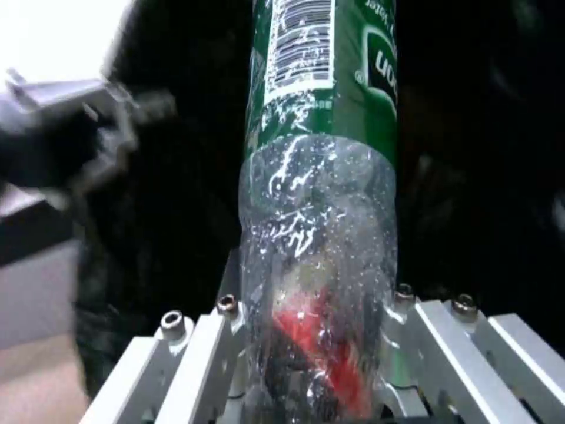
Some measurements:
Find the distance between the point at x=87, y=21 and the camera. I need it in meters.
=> 0.413m
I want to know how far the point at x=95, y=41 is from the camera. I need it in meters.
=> 0.418m
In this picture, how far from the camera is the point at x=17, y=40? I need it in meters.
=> 0.413m
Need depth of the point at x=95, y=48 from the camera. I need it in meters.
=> 0.420m
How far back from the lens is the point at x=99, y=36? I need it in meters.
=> 0.419m
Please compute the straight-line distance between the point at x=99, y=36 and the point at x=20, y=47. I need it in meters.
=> 0.109m
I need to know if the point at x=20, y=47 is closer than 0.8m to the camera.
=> Yes
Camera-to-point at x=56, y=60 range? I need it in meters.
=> 0.420m
